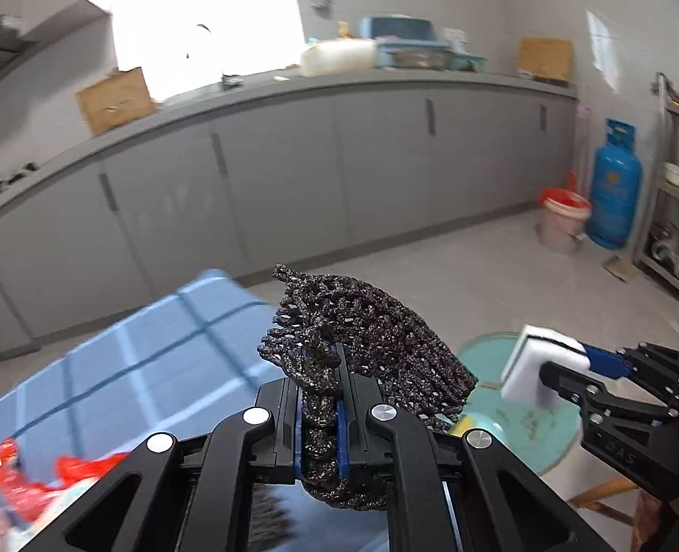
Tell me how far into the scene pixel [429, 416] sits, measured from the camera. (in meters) 0.110 m
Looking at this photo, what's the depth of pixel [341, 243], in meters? 1.297 m
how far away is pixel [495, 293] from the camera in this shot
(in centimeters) 109.2 cm
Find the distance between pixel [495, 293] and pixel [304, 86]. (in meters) 1.014 m
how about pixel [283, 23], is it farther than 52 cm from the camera Yes
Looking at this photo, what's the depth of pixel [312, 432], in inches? 3.4 in
